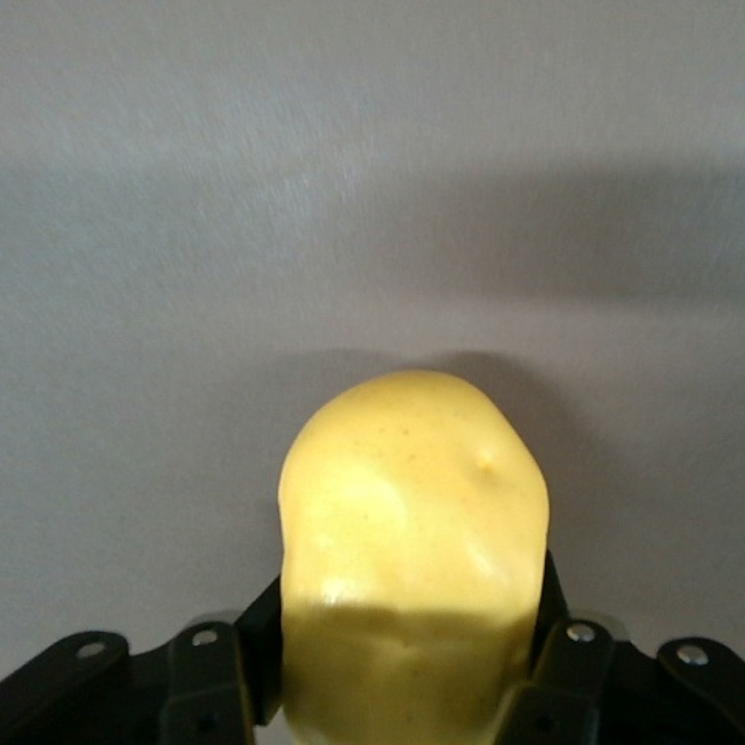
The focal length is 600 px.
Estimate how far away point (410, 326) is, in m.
0.15
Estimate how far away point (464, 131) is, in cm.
13.7
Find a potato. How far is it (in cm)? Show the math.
Location: (415, 492)
Endpoints: (284, 557), (542, 557)
Size in the image = 542 - 284 = 258 px
Real size ≈ 5.0 cm
Depth = focal length × real size / size in the image = 600 × 5.0 / 258 = 11.6 cm
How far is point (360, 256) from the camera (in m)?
0.15
